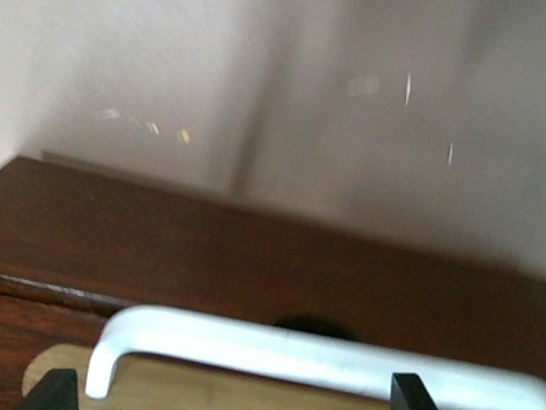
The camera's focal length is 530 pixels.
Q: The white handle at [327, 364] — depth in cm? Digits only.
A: 16.7
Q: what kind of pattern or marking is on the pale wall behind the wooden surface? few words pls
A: small scattered light flecks and marks
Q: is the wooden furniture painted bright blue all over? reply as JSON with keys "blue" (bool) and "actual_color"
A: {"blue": false, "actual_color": "dark reddish brown"}
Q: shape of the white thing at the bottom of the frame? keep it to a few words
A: long bar with a bent end
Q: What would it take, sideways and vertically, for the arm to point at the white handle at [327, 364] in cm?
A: 2.9 to the right and 0.6 up
